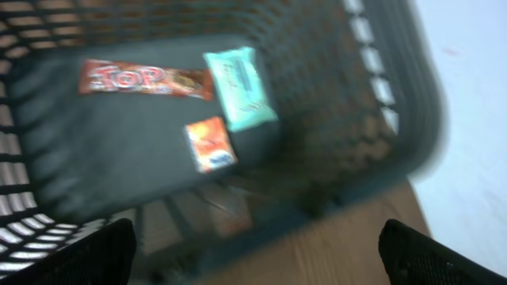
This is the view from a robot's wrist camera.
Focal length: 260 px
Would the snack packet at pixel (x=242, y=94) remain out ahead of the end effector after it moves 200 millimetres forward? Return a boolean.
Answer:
True
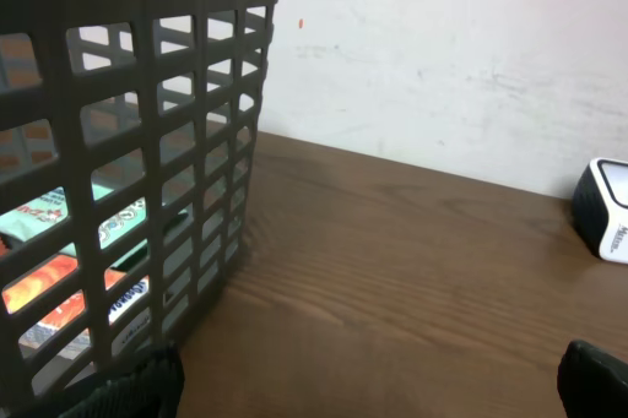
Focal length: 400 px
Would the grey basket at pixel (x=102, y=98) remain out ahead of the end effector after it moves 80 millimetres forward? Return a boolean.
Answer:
False
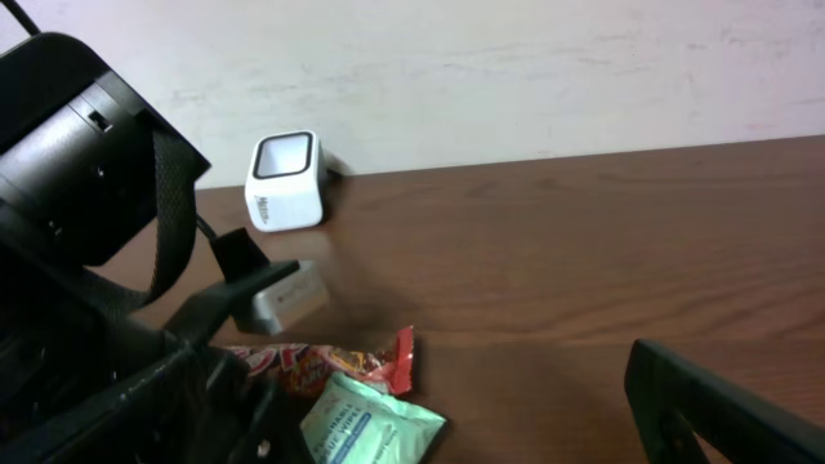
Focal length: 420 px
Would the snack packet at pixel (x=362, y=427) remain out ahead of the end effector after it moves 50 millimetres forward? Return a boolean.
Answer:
True
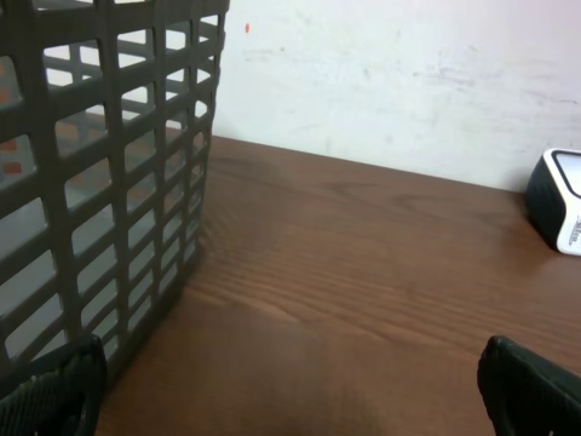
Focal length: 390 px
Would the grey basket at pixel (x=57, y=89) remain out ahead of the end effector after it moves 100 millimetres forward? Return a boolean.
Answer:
False
